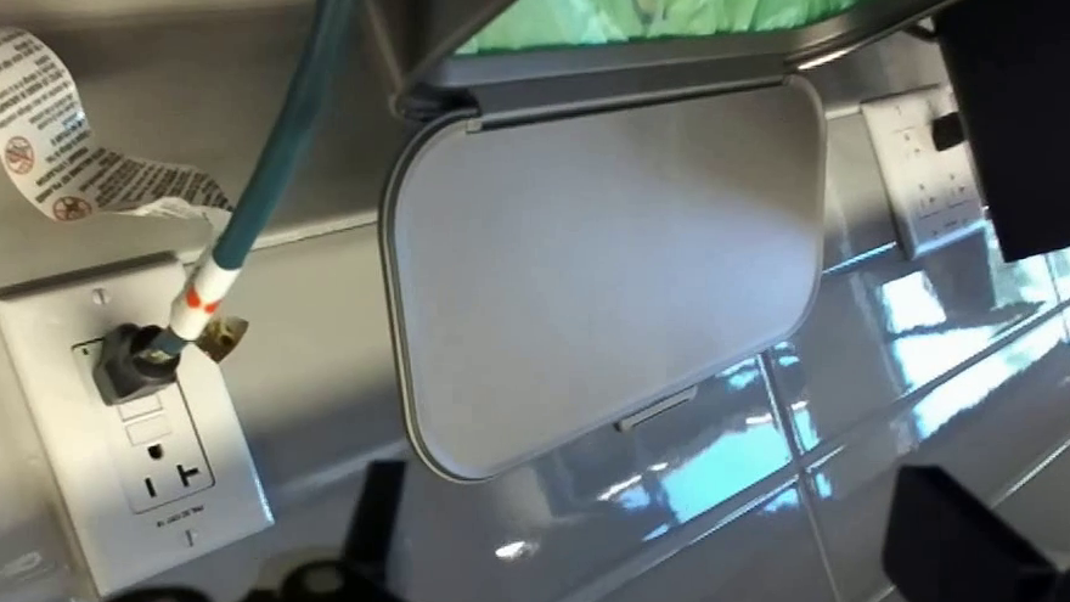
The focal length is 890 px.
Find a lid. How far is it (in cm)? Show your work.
Position in the image: (603, 237)
Edges: (595, 113), (627, 415)
Apparent size = √((627 − 595)² + (415 − 113)²) = 304 px
True size ≈ 10.7 cm
Depth = focal length × true size / apparent size = 890 × 10.7 / 304 = 31.3 cm
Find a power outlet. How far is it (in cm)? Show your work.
Position in the image: (150, 456)
Edges: (45, 447), (223, 383)
Apparent size = √((223 − 45)² + (447 − 383)²) = 189 px
True size ≈ 6.8 cm
Depth = focal length × true size / apparent size = 890 × 6.8 / 189 = 32.0 cm
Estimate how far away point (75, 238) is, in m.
0.327
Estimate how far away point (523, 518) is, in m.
0.441
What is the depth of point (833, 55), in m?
0.366
